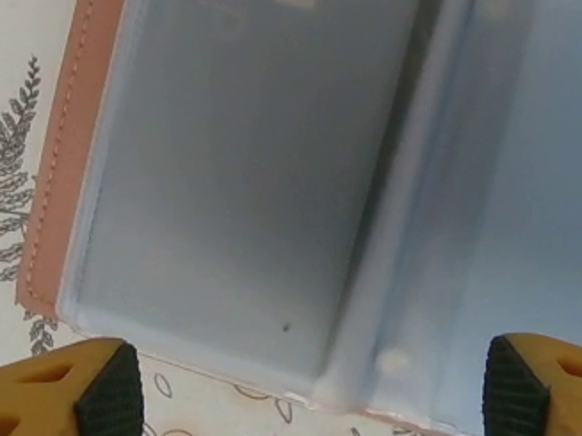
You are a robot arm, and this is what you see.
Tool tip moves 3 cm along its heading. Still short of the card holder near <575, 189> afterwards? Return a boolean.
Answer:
True
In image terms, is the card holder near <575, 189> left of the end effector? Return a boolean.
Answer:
False
